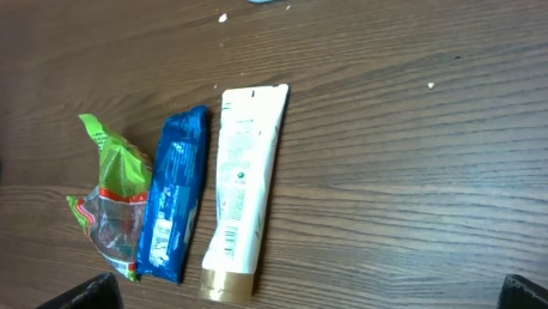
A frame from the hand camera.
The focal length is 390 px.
[INFO] the tube seen at (254, 105) estimated length: 21.2 cm
[INFO] the tube seen at (254, 105) width: 4.8 cm
[INFO] the tube seen at (254, 105) distance to camera: 40.1 cm
